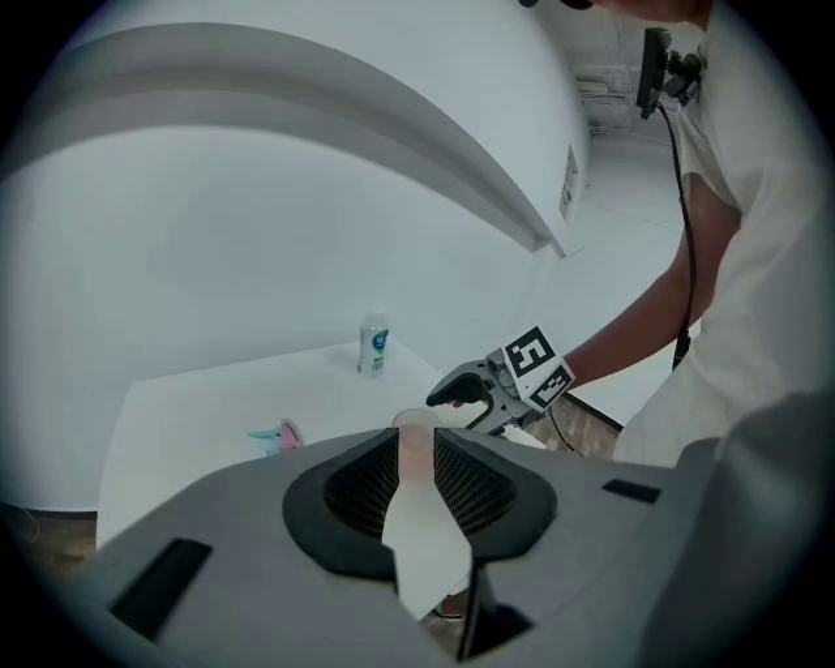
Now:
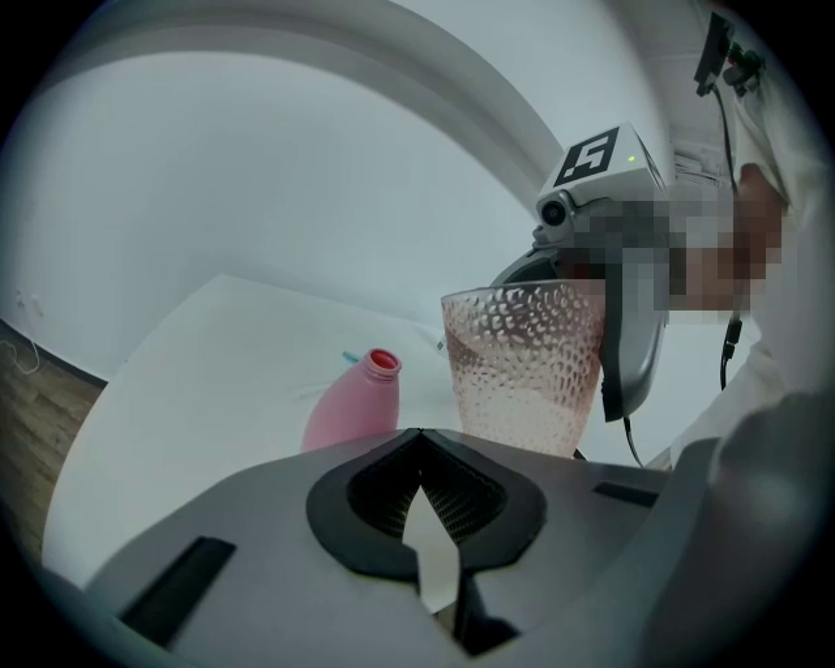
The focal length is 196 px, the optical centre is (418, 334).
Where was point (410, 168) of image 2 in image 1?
[257, 192]
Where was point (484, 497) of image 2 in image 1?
on the gripper
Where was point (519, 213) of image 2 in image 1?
[407, 187]
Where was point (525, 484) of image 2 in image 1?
on the gripper
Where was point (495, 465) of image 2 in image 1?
on the gripper
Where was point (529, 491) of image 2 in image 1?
on the gripper
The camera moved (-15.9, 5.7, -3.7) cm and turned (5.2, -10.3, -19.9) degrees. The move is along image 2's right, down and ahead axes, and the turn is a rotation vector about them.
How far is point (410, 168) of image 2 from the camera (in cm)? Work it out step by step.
In image 1: (257, 192)
Lens distortion: too large to triangulate
Depth by eye ≈ 44.6 cm
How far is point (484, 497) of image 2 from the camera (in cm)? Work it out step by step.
In image 1: it moves with the camera, so can't triangulate
Depth by eye ≈ 6.0 cm
